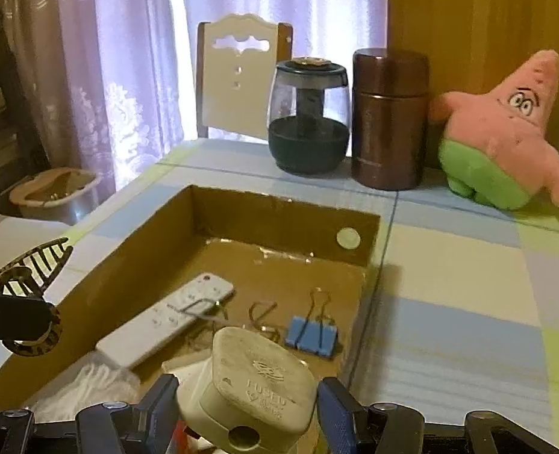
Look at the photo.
The remote at column 169, row 323 is how far from the camera? Reply in plain English.
The camera is 36.3 centimeters from the remote at column 169, row 323.
So how far away from us is the spot at pixel column 271, row 422 in this picture? Reply in plain English.
That's 11.4 centimeters.
Give the depth of the spot at pixel column 255, row 23 relative to the camera. Reply in plain English.
Depth: 125.6 centimeters.
